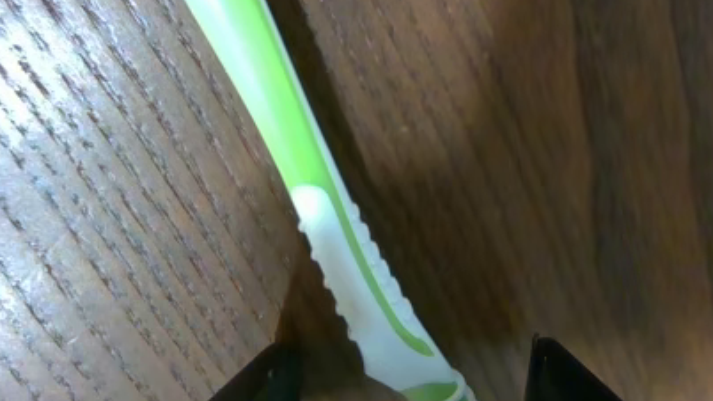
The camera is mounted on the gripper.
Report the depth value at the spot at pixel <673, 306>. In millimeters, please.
around 106 millimetres
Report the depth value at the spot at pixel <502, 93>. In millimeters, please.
around 86 millimetres
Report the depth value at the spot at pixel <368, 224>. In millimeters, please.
around 92 millimetres
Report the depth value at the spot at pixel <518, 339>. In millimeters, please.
around 104 millimetres
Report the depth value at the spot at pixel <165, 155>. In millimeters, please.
around 85 millimetres
